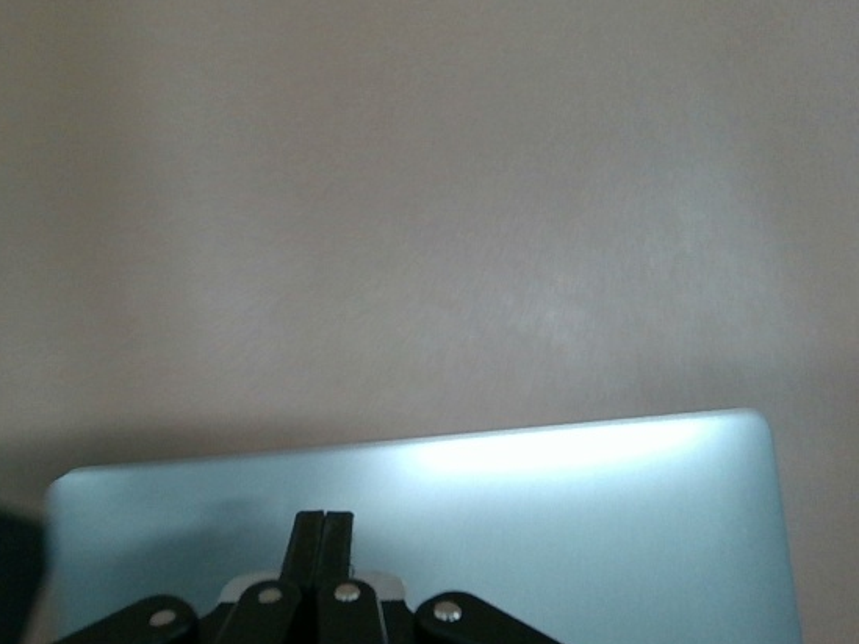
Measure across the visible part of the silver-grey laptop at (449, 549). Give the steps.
True span ≈ 30.6 cm
Edge pixels: (50, 549), (786, 549)
Apparent span = 786 - 50 = 736 px
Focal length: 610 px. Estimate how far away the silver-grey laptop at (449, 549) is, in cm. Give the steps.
Distance = focal length * true span / apparent span = 610 * 30.6 / 736 = 25.4 cm
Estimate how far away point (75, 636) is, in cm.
10.4
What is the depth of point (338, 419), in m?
0.259
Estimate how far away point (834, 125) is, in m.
0.281
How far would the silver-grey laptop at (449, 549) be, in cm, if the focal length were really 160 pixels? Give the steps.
Distance = focal length * true span / apparent span = 160 * 30.6 / 736 = 6.7 cm
